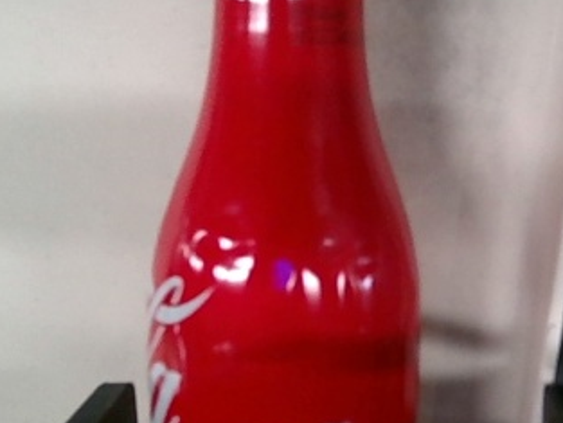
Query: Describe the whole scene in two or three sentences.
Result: A shiny red bottle with white script lettering on its left side stands upright in the middle of the view, with its top and bottom cut off. Behind it is a plain, pale surface with some shadows on the right. Dark gripper tips are partly visible at the lower left and right edges.
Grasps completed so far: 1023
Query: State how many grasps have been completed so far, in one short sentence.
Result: 1023 grasps have been completed so far.
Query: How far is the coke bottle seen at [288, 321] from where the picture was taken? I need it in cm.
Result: 11.5cm
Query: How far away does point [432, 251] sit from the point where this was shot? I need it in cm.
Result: 16.2cm
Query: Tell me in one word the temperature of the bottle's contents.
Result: Unknown
